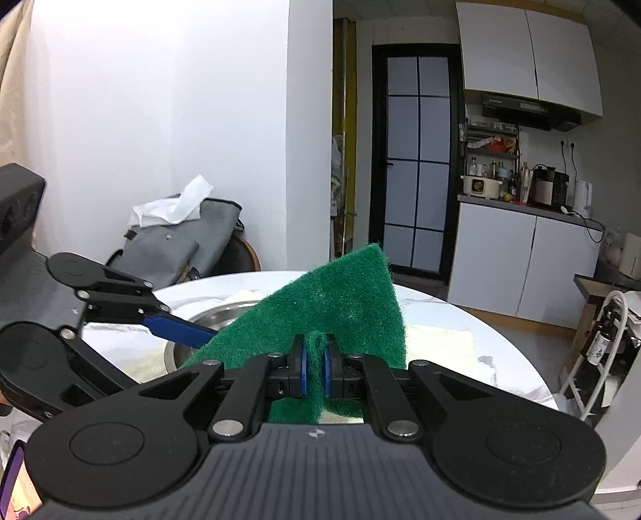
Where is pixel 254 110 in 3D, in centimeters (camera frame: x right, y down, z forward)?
(-15.8, -41.3, 66.6)

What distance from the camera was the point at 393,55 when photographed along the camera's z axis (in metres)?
1.821

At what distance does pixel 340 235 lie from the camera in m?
2.161

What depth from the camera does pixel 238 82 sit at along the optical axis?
2.148 feet

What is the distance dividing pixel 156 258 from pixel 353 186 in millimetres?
1880

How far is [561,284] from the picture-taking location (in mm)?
1335

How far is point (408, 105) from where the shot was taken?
192.5cm

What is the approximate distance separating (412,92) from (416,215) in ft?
3.185

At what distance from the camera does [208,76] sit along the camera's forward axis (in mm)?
684

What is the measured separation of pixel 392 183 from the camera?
2191mm

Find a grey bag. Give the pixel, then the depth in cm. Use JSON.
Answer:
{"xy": [180, 244], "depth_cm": 64.3}

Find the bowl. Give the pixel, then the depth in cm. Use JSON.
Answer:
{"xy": [224, 314], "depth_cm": 30.8}

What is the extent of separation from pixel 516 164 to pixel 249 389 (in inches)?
85.50

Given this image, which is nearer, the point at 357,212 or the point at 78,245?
the point at 78,245

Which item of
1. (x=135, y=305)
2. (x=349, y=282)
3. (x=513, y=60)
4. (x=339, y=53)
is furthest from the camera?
(x=339, y=53)

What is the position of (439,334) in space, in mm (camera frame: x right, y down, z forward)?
(150, 75, 336)

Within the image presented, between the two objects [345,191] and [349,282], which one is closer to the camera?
[349,282]

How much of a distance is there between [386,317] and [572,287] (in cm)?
190.3

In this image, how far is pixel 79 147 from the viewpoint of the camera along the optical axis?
1.863 feet
